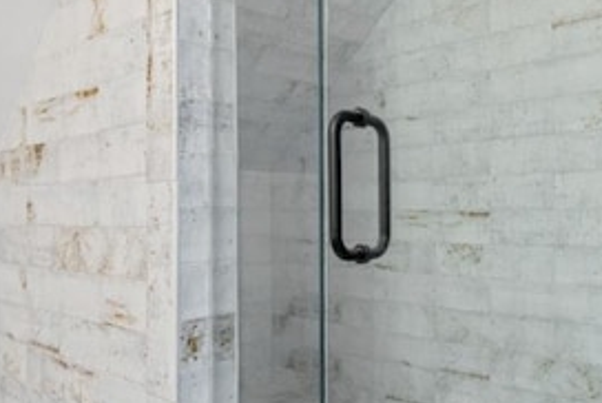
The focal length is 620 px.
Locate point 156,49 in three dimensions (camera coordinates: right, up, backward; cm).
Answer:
(-24, 26, -115)

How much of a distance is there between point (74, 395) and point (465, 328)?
989 millimetres

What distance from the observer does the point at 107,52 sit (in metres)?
1.30

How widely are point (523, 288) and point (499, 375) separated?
256 mm

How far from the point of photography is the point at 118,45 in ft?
4.15

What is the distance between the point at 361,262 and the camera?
129 centimetres

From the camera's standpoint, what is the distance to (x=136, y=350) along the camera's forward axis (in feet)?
3.87

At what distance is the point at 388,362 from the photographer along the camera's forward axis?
5.48 feet

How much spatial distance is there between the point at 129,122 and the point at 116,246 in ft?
0.77

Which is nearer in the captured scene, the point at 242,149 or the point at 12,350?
the point at 242,149

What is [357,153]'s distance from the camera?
4.21 feet

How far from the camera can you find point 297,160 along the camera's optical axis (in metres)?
1.11

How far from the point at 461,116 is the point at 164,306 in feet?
3.28

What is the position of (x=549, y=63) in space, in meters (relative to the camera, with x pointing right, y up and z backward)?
(0.66, 0.36, -1.55)

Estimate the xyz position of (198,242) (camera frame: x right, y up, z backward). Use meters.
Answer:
(-0.17, -0.07, -1.12)

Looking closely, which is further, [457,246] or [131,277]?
[457,246]

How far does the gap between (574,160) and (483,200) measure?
0.90ft

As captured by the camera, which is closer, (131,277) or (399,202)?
(131,277)

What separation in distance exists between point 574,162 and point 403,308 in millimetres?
608

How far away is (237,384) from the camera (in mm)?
1142

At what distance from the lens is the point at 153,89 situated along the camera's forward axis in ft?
3.78
